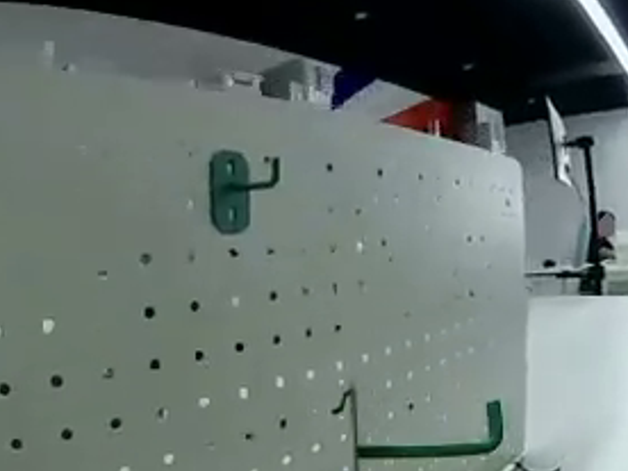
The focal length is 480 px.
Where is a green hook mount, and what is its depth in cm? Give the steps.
Location: (230, 189)
Edge pixels: (245, 155), (245, 230)
Size in the image = 230 - 155 = 75 px
True size ≈ 4.2 cm
Distance = focal length · true size / size in the image = 480 · 4.2 / 75 = 26.9 cm
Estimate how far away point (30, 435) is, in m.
0.17
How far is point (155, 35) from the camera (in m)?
2.71
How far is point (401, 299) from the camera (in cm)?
36.3
